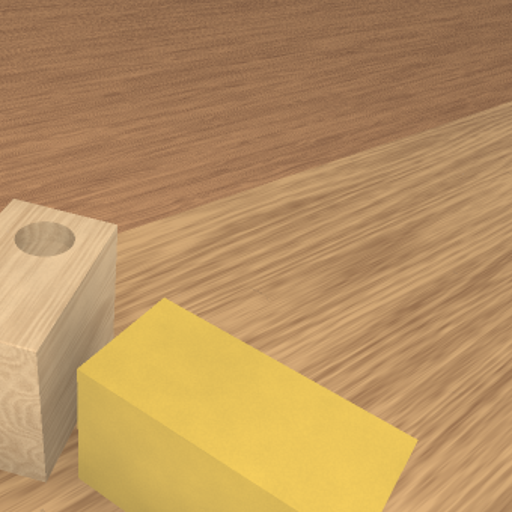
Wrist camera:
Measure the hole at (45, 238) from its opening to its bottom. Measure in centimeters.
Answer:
0.9
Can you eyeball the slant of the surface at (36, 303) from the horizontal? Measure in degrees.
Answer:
0
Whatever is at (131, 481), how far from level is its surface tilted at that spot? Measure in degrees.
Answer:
90
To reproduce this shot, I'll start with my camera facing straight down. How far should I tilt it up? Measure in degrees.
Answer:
54
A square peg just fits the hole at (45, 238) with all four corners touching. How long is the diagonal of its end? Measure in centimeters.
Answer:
2.1
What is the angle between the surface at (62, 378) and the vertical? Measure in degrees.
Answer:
0
